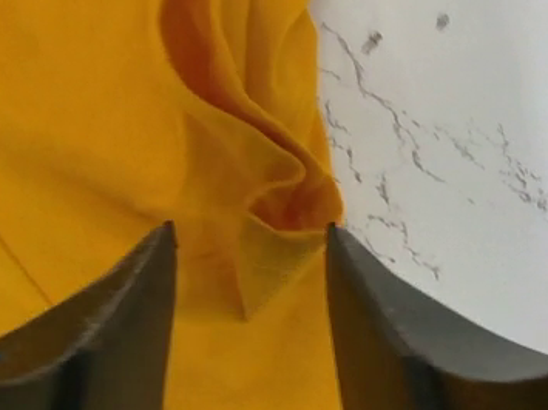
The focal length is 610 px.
the cloth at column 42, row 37 depth along approach from the gripper tips: 8.3 centimeters
the cloth horizontal side vs hand: left
